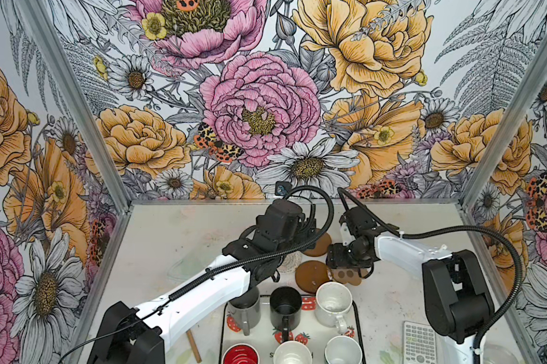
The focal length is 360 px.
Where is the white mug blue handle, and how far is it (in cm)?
(342, 353), 87.2 cm
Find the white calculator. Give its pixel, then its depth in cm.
(420, 363), 87.3 cm
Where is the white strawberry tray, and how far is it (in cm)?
(312, 357), 80.2 cm
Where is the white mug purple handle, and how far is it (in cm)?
(292, 360), 87.8 cm
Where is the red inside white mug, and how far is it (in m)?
(240, 362), 0.860 m
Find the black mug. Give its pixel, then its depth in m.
(285, 302), 0.931 m
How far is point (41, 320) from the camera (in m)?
0.85
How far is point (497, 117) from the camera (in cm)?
105.3
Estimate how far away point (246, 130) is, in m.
1.08
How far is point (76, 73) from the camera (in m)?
0.94
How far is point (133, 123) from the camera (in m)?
1.06
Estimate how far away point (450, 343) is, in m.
0.61
